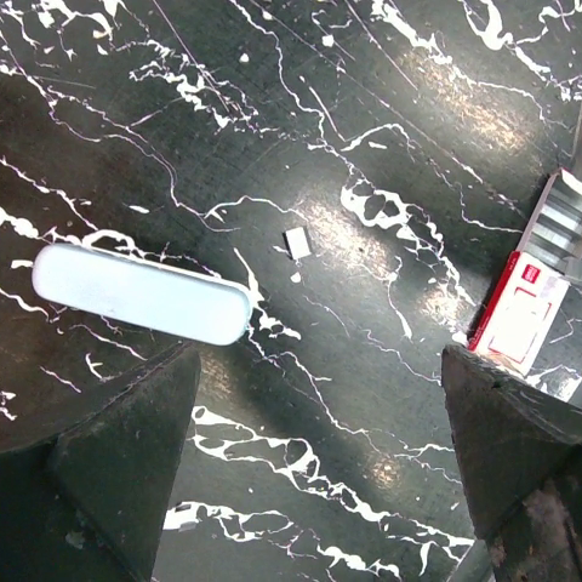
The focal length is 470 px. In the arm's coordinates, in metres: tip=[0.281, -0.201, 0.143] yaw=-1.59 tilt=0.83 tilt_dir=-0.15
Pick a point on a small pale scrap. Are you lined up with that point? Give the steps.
Small pale scrap: at (298, 245)
Where the gripper would land, going straight down: (286, 317)
Offset right in the picture ≈ 0.007 m
Offset up in the picture ≈ 0.042 m
Picture right, in the arm's axes = (cos(yaw), sin(yaw)) = (cos(-1.59), sin(-1.59)) = (-0.019, -1.000)
Picture up, in the arm's axes = (-sin(yaw), cos(yaw)) = (1.000, -0.019)
Move = offset right × picture right + offset up × picture up = 0.007 × (-0.019, -1.000) + 0.042 × (1.000, -0.019) = (0.042, -0.008) m
Goal = tip + move = (0.281, -0.201) + (0.042, -0.008) = (0.323, -0.209) m
Distance to move = √(0.042² + (-0.008)²) = 0.043 m
Lined up (within 0.02 m)? 0.043 ≥ 0.02, so no
